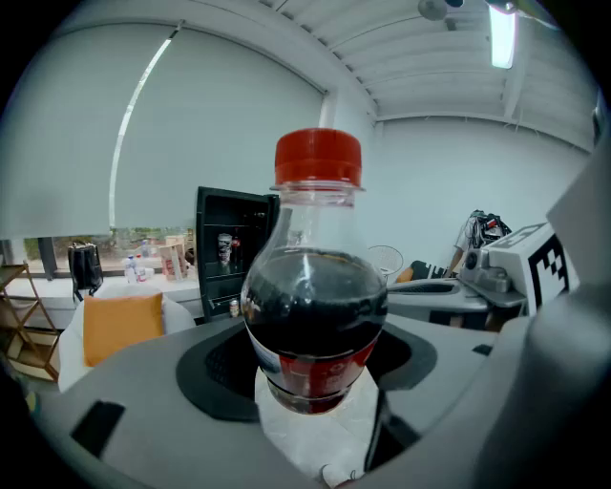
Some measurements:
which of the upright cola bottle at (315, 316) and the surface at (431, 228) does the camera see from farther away the surface at (431, 228)
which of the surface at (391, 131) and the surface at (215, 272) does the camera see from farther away the surface at (391, 131)
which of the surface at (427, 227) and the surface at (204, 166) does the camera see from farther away the surface at (427, 227)
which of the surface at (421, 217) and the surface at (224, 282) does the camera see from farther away the surface at (421, 217)
